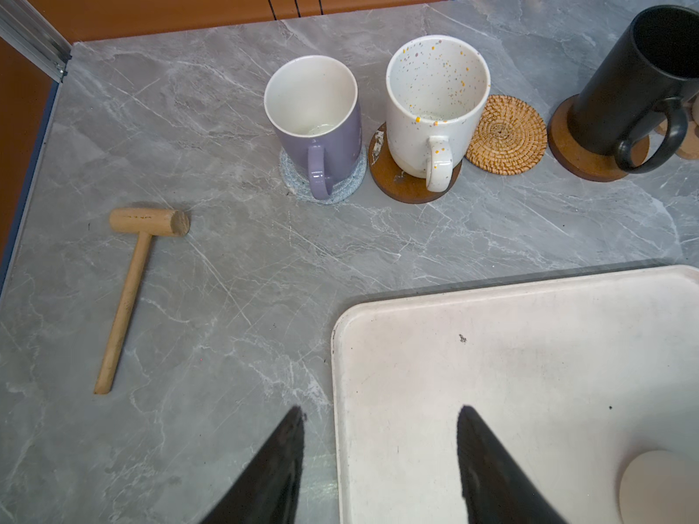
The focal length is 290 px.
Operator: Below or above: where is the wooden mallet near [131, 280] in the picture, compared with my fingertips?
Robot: Above.
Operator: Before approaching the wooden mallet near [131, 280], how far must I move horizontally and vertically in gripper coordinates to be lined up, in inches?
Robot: Left 10.3 in, down 2.8 in.
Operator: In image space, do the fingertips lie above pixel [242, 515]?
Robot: Yes.
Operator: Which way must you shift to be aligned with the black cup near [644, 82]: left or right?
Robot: Right.
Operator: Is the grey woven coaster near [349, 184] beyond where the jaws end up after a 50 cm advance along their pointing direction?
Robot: No.
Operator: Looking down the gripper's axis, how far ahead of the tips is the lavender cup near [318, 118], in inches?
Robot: 12.2 in.
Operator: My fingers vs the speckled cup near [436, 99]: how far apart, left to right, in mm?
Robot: Right 59 mm.
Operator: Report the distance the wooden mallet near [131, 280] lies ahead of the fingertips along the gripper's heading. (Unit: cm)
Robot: 19.9 cm.
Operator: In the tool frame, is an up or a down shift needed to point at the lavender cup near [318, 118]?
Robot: Up.
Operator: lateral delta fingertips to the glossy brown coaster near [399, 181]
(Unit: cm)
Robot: Right 1.8 cm.
